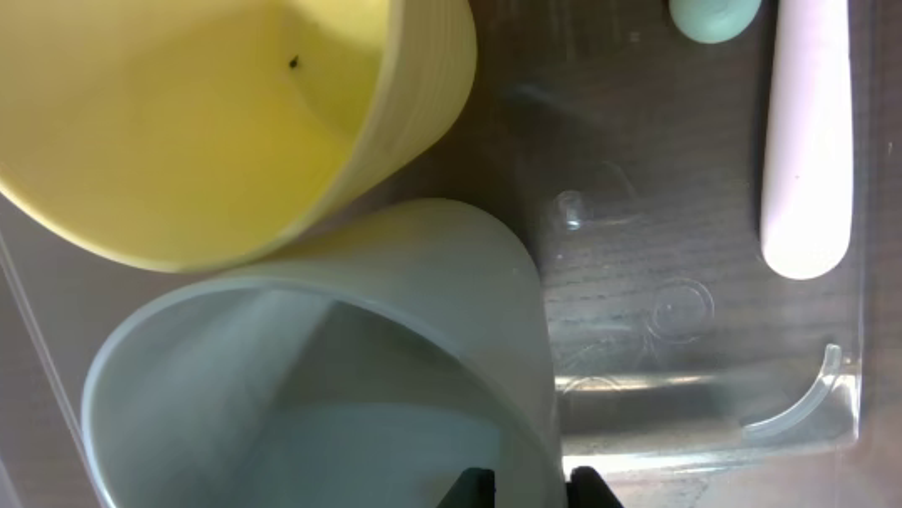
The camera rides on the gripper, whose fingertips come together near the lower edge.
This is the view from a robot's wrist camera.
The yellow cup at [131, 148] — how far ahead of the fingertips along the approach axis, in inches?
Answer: 1.1 in.
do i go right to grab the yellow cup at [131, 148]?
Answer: No.
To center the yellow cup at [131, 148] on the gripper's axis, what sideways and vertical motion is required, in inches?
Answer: 2.7 in to the left, 2.2 in up.
